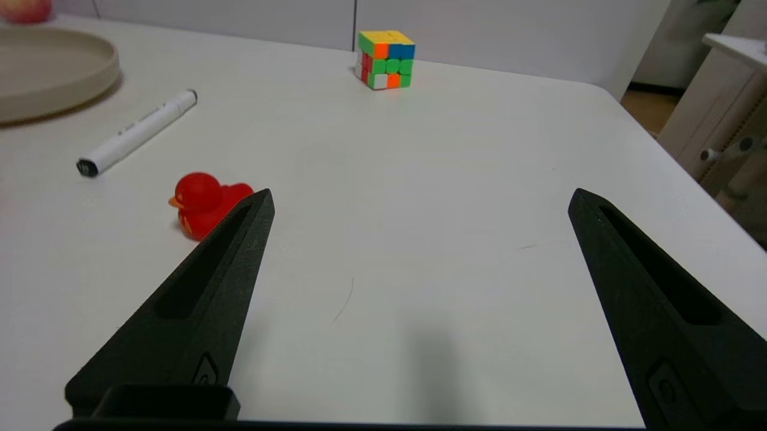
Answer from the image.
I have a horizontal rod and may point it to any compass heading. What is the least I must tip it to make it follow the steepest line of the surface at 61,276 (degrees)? 0
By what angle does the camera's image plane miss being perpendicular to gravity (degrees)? 52
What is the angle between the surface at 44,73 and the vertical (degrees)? 90
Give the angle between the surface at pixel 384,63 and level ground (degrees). 88
